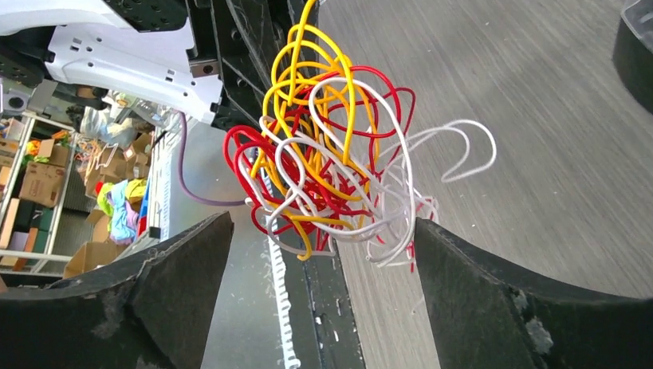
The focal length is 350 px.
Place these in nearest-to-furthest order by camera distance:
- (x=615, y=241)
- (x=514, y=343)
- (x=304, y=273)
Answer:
(x=514, y=343) → (x=615, y=241) → (x=304, y=273)

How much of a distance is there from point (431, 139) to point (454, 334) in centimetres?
33.5

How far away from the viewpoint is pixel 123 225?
2.608m

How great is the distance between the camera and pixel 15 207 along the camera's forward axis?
299.4 centimetres

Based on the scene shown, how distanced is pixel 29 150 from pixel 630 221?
4.286 metres

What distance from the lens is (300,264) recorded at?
492mm

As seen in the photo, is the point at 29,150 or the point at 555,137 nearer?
the point at 555,137

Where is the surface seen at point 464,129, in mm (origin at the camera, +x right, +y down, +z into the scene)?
(155, -62, 387)

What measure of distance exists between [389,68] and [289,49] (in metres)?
0.351

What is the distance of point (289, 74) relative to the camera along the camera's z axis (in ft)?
0.546

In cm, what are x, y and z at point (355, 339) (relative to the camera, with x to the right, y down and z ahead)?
(3.4, 18.2, 40.5)

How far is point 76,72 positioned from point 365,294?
0.433m

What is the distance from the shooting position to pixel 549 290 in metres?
0.069

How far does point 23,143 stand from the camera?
320.3 centimetres

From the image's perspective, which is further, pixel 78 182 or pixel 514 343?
pixel 78 182

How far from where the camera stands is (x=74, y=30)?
40.4 centimetres

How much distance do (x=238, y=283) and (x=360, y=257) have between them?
25.1 cm

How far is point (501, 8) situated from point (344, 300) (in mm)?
395

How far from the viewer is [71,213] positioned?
11.275 ft

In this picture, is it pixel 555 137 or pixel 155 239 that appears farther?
pixel 155 239

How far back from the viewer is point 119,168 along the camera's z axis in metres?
3.171

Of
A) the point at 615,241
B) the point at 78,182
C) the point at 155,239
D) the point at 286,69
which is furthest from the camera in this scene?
the point at 78,182

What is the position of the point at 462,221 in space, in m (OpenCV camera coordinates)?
(0.142, 0.038, 0.359)
